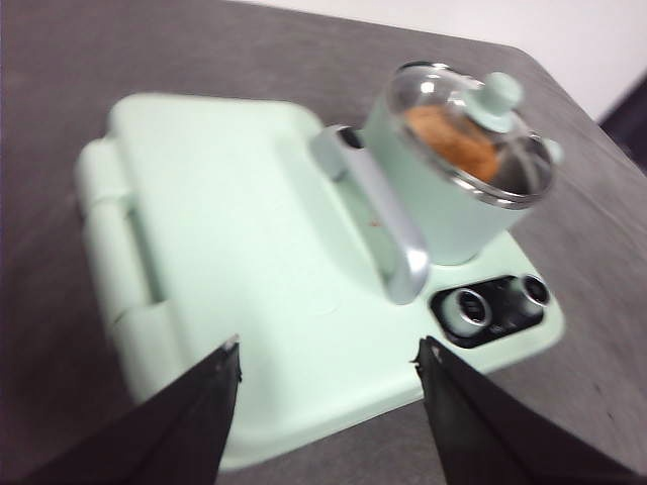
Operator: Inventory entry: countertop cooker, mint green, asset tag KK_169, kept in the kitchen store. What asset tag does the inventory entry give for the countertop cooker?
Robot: The asset tag given is KK_169.
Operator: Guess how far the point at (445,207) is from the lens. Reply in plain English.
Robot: Looking through the camera, the point at (445,207) is about 34.2 cm away.
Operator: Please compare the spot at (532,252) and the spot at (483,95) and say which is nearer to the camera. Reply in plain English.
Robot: Between the spot at (532,252) and the spot at (483,95), the lens is nearest to the spot at (483,95).
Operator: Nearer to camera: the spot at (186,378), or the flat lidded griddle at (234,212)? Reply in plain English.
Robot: The spot at (186,378) and the flat lidded griddle at (234,212) differ in depth, and the closer of them is the spot at (186,378).
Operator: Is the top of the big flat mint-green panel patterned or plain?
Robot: Plain, with no pattern
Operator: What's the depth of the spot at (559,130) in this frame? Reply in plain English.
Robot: The spot at (559,130) lies at roughly 82.1 cm from the camera.
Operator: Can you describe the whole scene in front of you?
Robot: A mint-green appliance sits on a dark grey-brown surface, with a wide flat panel, a raised handle and two round knobs on a black strip. A matching pot with a clear lid stands at its far right, with something orange-brown visible through the lid. Your two black gripper fingers reach in from the bottom of the view.
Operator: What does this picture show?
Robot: It shows a mint-green cooking appliance with a flat panel, a handle and a clear-lidded pot, with your dark gripper fingers in front of it.
